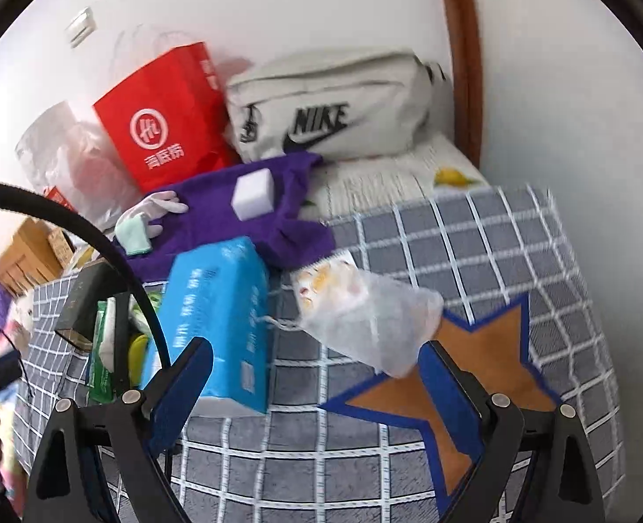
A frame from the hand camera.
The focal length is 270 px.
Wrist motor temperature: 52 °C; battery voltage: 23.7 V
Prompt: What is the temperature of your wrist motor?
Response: 52 °C

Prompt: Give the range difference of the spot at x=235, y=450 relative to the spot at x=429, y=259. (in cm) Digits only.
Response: -8.3

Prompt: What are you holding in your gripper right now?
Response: Nothing

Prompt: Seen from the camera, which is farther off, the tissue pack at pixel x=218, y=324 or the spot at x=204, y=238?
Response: spot at x=204, y=238

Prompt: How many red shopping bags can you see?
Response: There is one red shopping bag.

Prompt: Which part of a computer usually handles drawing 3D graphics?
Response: The GPU (graphics processor)

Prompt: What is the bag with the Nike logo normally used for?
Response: Carrying belongings

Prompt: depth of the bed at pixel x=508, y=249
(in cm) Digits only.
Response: 22.9

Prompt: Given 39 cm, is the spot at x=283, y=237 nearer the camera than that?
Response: Yes

